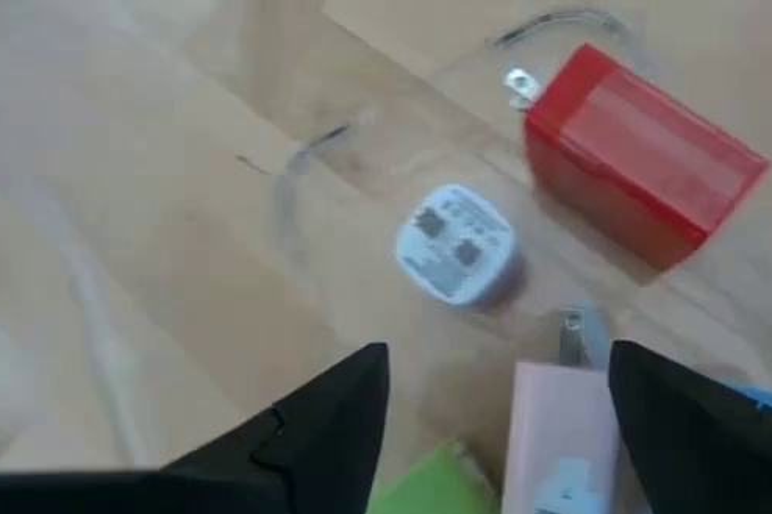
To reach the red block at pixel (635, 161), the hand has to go right.
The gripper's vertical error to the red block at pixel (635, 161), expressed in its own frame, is 3.9cm up.
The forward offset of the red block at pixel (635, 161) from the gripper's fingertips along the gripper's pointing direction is 2.9cm.
